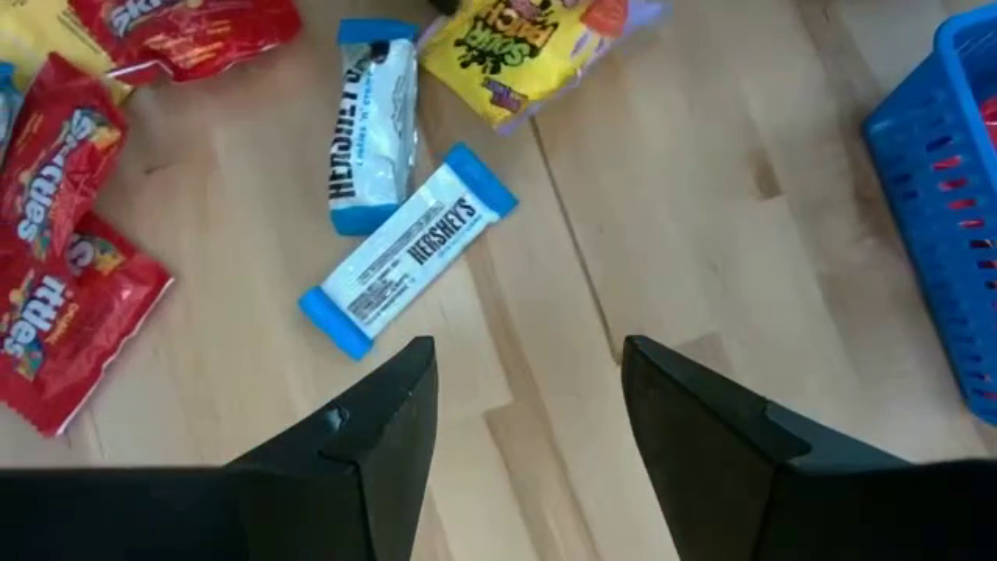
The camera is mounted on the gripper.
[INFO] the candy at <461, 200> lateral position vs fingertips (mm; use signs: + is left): 24
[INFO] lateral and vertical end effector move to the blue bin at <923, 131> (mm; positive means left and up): [-131, 43]
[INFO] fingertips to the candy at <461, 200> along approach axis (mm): 101
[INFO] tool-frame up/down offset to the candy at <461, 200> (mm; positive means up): 15
